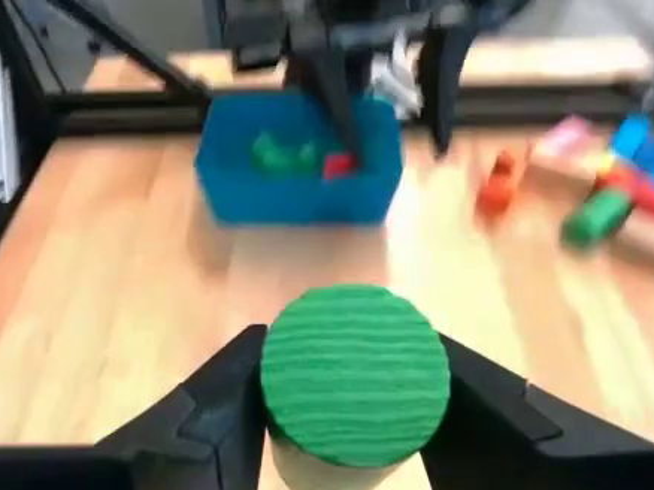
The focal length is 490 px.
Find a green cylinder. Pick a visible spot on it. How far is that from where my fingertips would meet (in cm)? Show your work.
Where the fingertips would meet: at (330, 347), depth ≈ 10.9 cm
Green cylinder: at (602, 214), depth ≈ 41.9 cm
Ahead = object depth - fingertip depth = 41.9 - 10.9 = 31.0 cm
Right of the fingertips ≈ 26.8 cm
Down from the fingertips ≈ -6.3 cm
Distance = √(ahead² + right² + down²) = √(31.0² + 26.8² + (-6.3)²) = 41.5 cm
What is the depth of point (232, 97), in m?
0.492
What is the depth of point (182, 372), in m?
0.375
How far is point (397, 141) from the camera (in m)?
0.471
